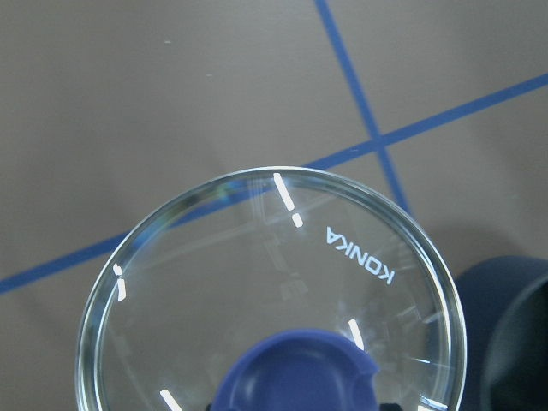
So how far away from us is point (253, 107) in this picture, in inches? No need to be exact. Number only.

13

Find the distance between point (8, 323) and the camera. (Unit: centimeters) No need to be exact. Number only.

30

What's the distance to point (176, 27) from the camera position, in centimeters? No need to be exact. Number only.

31

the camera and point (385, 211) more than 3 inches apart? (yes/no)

yes

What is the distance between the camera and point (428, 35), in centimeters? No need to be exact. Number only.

35

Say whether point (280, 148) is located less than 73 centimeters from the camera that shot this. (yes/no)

yes

